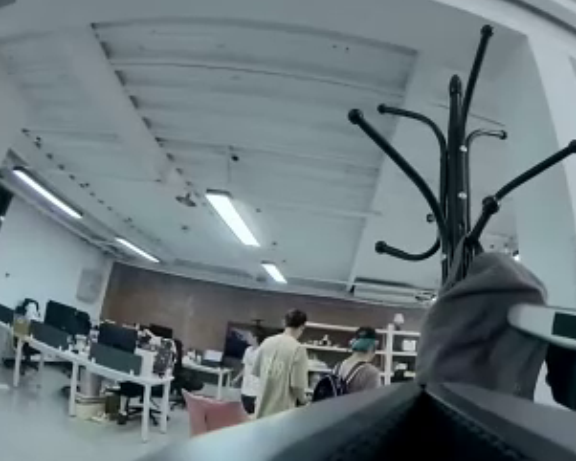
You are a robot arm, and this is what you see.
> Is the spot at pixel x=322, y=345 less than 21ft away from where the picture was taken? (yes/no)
Yes.
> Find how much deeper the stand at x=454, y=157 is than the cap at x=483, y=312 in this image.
0.6ft.
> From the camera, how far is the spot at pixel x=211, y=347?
16.5ft.
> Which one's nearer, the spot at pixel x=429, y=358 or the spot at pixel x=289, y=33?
The spot at pixel x=429, y=358.
